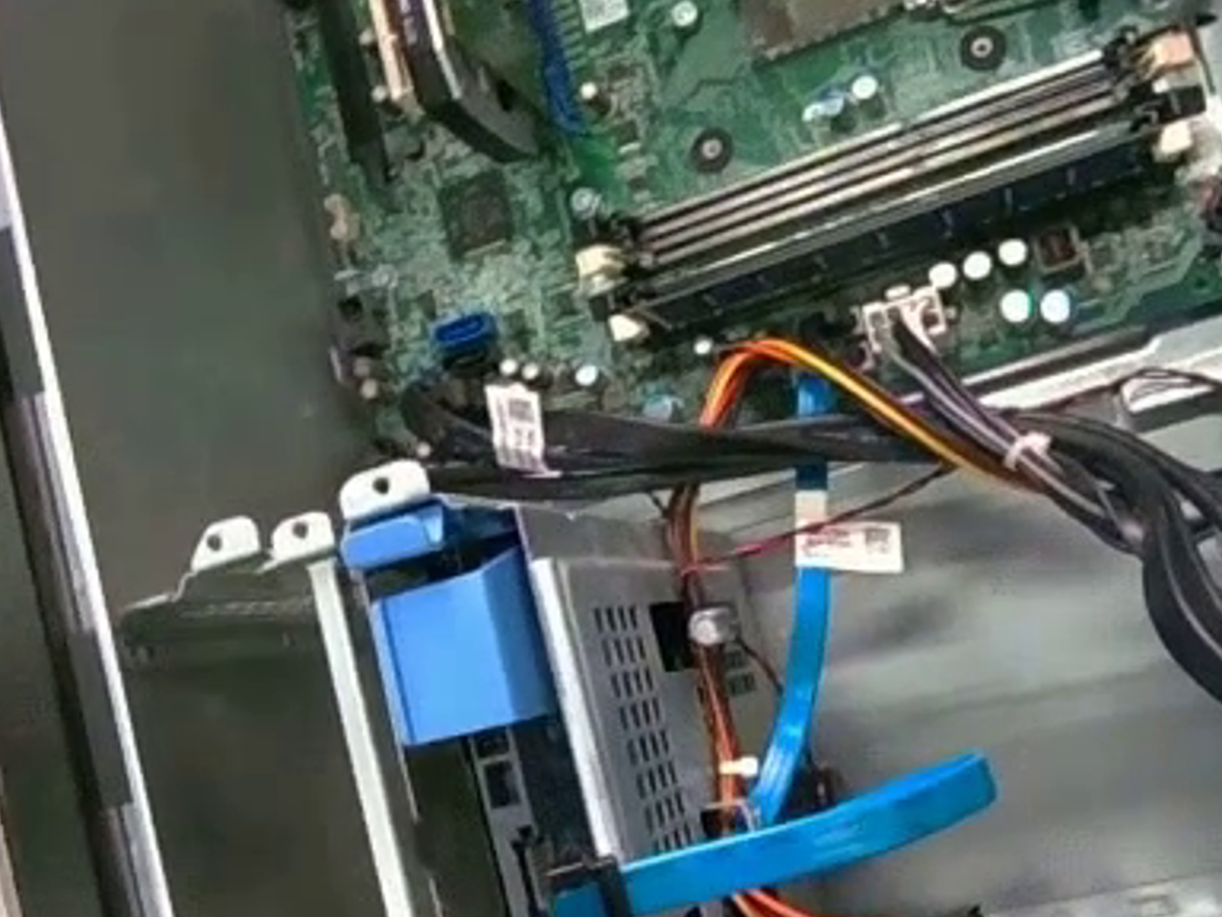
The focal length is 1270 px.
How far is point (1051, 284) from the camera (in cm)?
31.8
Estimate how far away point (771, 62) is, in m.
0.340
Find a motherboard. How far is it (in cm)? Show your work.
Pixel: (666, 78)
Edge pixels: (310, 130), (1190, 37)
Span in pixels = √((1190 - 310)² + (130 - 37)²) = 885 px
Real span ≈ 24.9 cm
Depth = focal length × real span / span in pixels = 1270 × 24.9 / 885 = 35.7 cm
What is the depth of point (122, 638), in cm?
23.0
